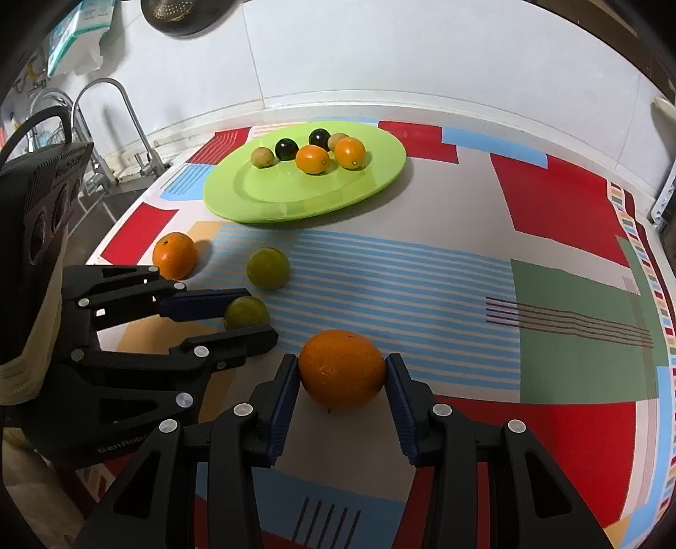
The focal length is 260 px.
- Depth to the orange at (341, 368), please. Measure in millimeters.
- ~104 mm
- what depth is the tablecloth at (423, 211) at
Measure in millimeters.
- ~206 mm
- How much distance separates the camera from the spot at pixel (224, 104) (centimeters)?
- ~33.3 cm
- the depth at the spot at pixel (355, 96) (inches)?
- ~11.5 in
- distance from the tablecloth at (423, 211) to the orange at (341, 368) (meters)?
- ~0.158 m
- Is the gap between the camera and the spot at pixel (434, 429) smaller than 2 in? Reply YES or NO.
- NO
